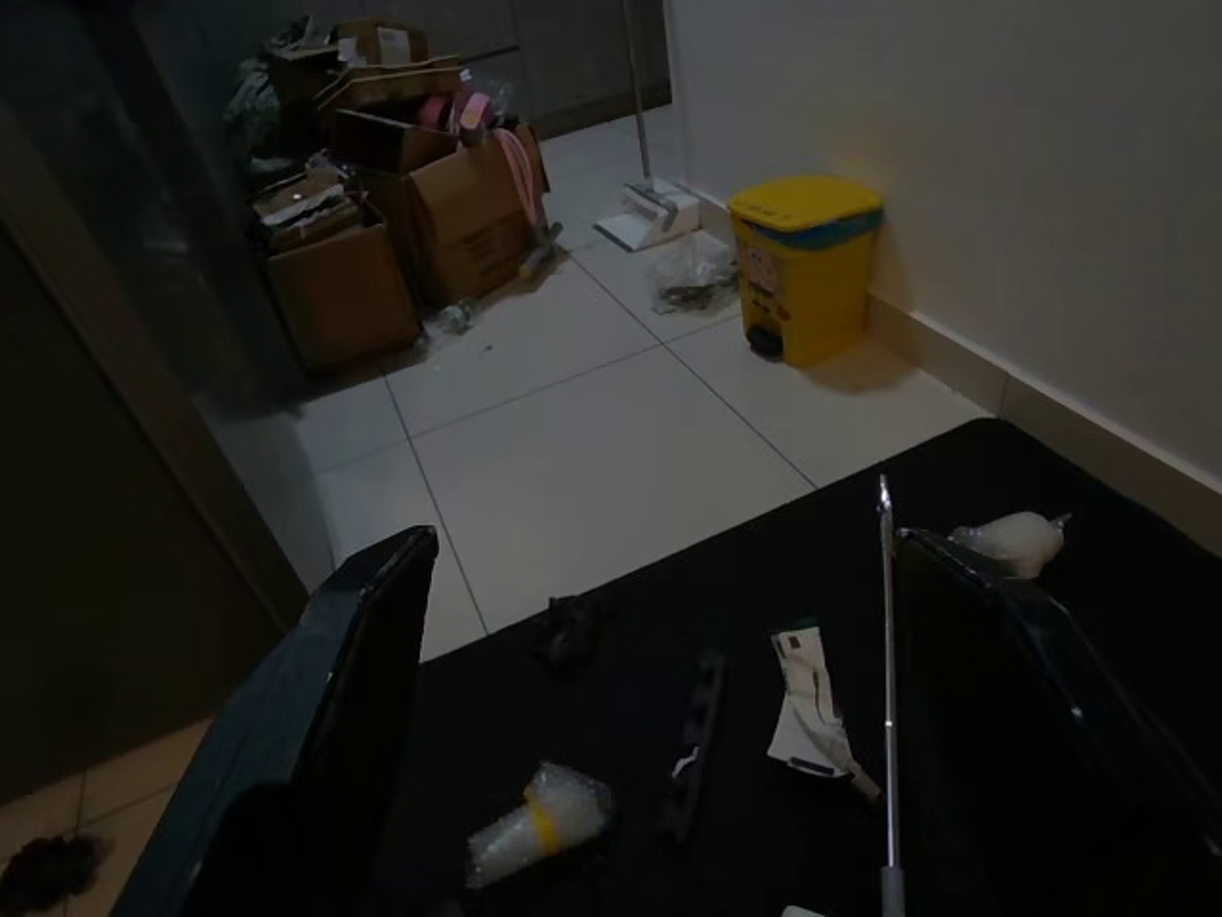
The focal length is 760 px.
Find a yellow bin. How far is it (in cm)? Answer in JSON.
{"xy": [804, 230], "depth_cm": 120.7}
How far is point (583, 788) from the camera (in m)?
0.790
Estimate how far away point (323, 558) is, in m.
1.093
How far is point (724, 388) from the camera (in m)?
1.367
